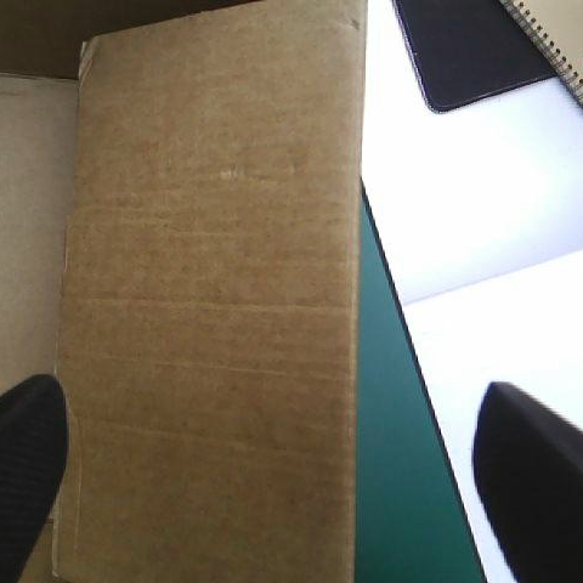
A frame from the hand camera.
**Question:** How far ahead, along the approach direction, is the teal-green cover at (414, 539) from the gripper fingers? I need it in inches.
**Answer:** Roughly 3.8 in ahead of the tips.

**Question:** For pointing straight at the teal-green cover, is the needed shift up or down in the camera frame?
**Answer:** Needs to go down.

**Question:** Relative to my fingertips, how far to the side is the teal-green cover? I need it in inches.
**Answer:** 2.4 in right, roughly.

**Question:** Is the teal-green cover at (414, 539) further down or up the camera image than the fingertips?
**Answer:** The teal-green cover at (414, 539) is further down in the camera image.

